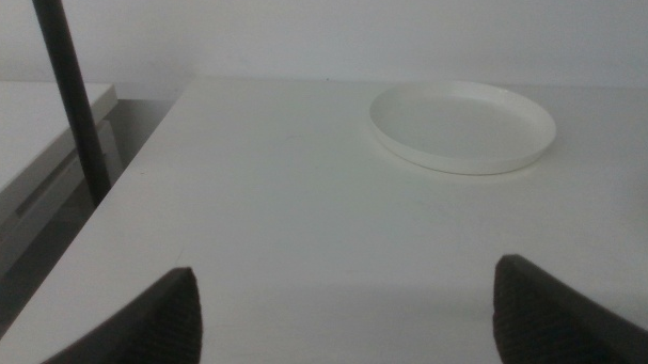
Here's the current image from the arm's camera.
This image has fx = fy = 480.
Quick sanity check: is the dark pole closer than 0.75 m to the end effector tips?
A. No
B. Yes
B.

